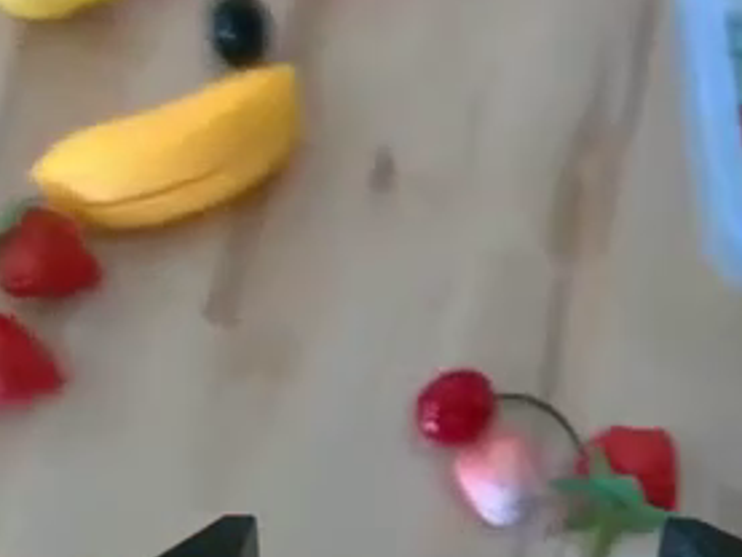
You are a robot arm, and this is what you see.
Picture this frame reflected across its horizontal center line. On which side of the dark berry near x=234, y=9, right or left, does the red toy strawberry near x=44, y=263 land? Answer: left
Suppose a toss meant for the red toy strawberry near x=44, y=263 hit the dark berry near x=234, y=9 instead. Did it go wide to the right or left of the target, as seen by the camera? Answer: right
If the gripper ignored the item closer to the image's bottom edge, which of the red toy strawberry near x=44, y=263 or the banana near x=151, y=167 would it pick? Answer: the banana
